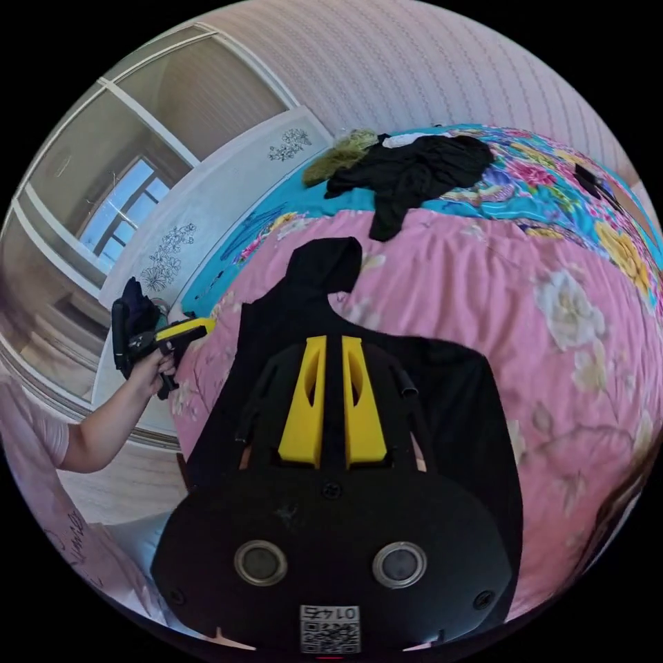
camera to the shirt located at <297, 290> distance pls 14.9 inches
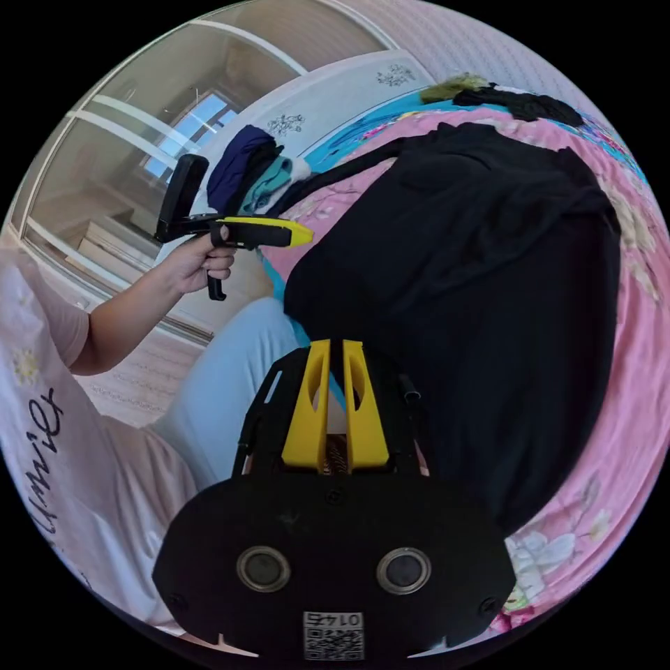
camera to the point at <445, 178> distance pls 7.1 inches
